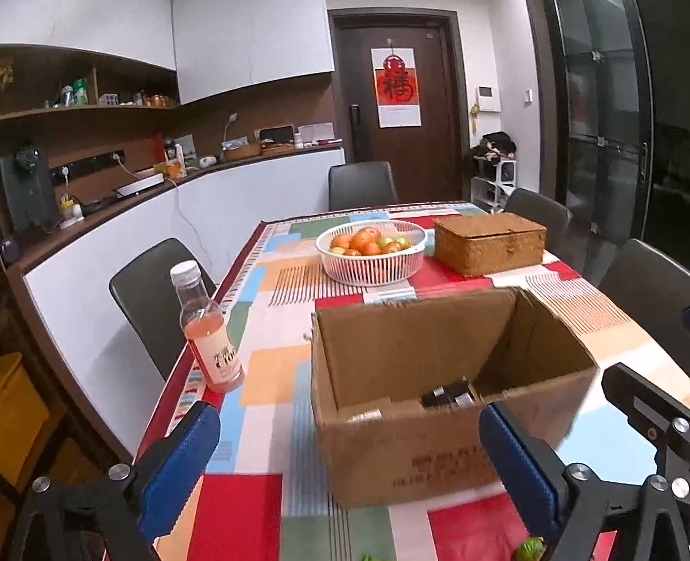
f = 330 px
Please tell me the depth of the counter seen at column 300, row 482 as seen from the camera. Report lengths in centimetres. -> 29.7 centimetres.
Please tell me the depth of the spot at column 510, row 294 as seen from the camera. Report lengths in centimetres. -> 32.3 centimetres.
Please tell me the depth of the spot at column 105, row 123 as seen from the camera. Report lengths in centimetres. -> 131.6 centimetres.
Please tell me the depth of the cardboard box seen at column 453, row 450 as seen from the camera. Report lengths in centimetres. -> 21.5 centimetres.
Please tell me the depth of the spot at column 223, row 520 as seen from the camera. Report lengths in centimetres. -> 25.3 centimetres.
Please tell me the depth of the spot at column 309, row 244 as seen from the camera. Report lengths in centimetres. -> 97.5 centimetres.
